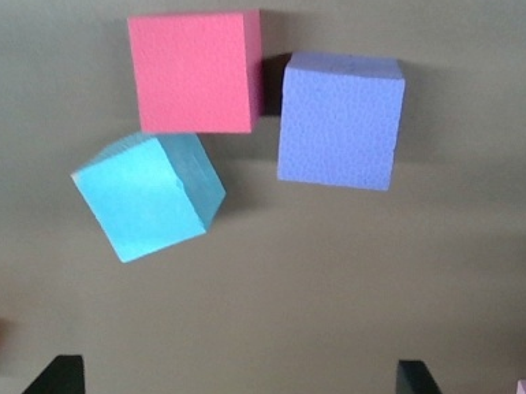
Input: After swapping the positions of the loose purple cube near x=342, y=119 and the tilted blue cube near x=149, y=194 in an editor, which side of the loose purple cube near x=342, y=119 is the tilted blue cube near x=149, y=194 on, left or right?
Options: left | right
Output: right
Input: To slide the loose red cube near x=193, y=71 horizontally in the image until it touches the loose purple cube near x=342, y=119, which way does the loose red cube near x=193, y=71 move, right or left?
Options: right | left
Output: right
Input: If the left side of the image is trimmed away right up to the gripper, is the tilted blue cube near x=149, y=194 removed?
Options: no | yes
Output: yes
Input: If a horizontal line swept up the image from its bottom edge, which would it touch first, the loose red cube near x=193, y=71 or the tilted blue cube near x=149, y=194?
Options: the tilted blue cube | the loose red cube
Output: the tilted blue cube
